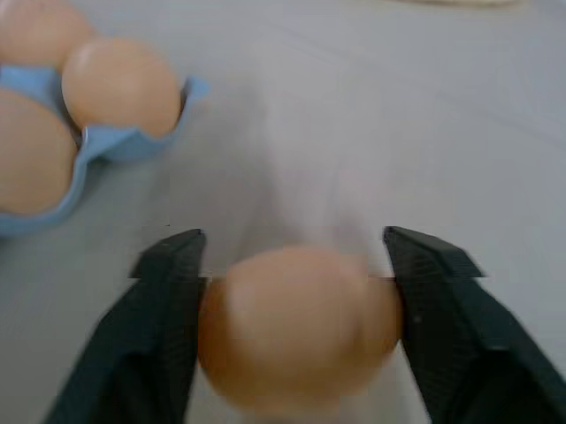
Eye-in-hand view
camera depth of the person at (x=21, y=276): Person not found.
